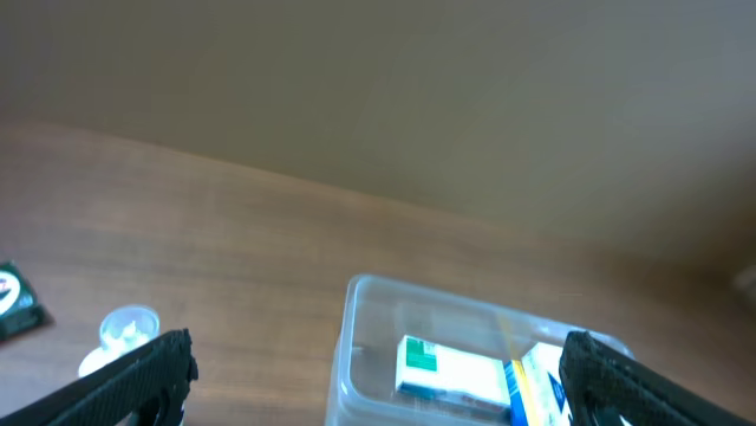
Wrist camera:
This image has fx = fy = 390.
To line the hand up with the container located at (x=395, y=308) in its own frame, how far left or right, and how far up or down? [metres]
Shift 0.016 m right and 0.188 m down.

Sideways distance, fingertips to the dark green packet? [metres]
0.298 m left.

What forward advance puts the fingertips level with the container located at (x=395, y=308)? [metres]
Around 0.241 m to go.

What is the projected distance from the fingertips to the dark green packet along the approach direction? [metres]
Roughly 0.178 m.

